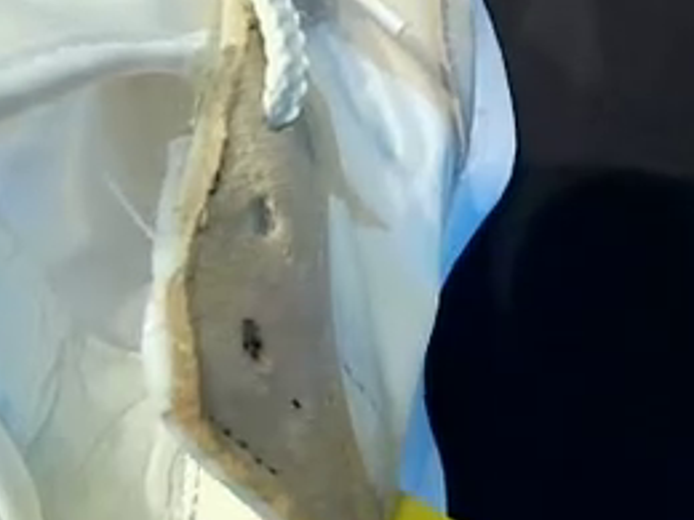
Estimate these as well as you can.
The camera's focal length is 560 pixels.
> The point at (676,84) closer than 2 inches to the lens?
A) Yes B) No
B)
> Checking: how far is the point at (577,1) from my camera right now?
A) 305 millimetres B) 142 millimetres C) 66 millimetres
B)
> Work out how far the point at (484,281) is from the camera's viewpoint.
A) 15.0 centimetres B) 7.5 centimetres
A)
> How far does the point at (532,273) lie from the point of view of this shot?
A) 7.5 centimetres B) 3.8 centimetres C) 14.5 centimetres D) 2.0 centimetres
C)
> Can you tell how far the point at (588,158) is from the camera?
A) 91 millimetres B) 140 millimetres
B)
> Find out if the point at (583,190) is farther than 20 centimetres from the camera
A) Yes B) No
B)
